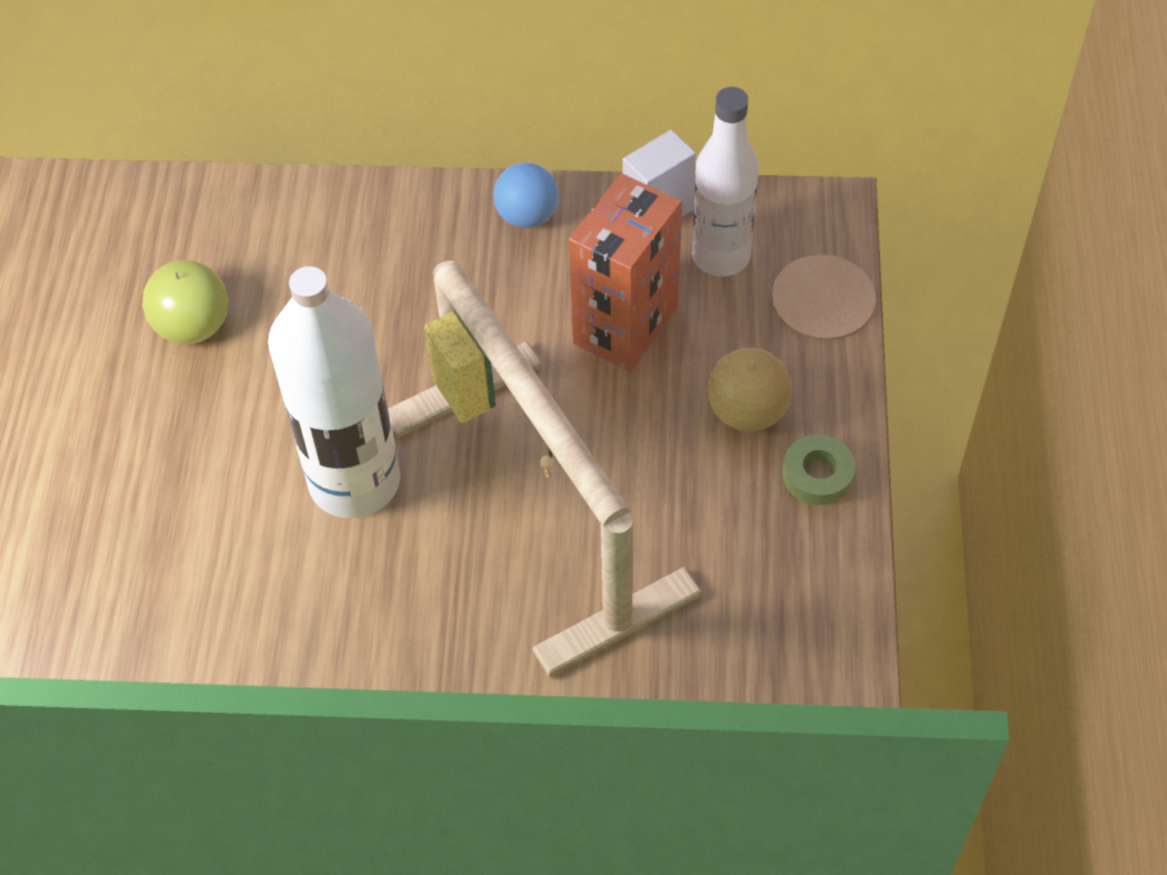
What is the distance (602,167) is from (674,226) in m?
1.050

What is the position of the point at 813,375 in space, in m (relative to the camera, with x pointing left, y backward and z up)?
(-0.225, -1.854, 0.060)

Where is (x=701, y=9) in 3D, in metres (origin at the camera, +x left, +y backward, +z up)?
(-0.185, -2.968, 0.672)

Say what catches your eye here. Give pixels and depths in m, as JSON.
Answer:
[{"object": "sponge", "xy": [459, 367], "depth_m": 1.677}]

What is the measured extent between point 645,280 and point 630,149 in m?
1.087

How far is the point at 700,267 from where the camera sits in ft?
6.312

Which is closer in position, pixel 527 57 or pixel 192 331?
pixel 192 331

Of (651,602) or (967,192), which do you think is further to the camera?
(967,192)

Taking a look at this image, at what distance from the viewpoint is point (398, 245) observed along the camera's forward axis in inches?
76.75

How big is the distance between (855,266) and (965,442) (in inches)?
26.86

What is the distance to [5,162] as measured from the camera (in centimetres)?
201.9

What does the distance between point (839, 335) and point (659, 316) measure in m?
0.180

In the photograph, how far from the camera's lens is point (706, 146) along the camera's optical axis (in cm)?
180.0

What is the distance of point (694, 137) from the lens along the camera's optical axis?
9.276 ft

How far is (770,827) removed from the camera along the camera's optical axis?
136.5 cm

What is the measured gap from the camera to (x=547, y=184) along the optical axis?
6.281 feet

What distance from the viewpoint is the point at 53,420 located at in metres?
1.843

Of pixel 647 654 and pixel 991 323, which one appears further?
pixel 991 323
